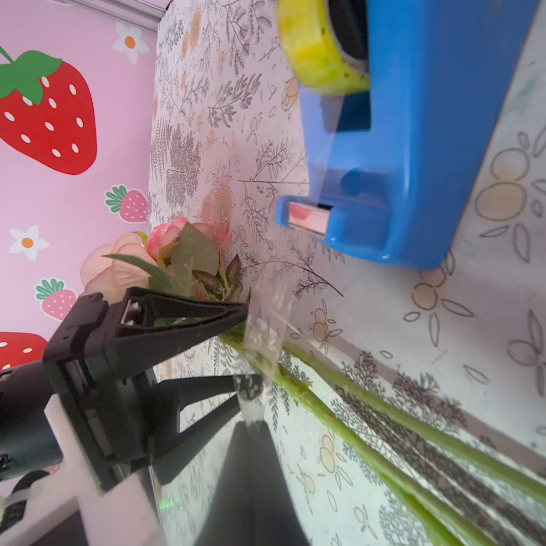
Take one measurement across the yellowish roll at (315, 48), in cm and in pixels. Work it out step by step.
True size ≈ 1.5 cm
Edges: (290, 63), (335, 38)
Size in the image = √((335 - 290)² + (63 - 38)²) = 51 px
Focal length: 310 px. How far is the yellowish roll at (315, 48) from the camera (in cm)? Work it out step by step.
Depth = focal length × true size / size in the image = 310 × 1.5 / 51 = 9.1 cm
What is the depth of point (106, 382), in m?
0.143
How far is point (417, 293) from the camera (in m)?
0.117
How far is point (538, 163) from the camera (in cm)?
8.6
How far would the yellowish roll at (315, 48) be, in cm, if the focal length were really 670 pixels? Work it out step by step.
Depth = focal length × true size / size in the image = 670 × 1.5 / 51 = 19.7 cm
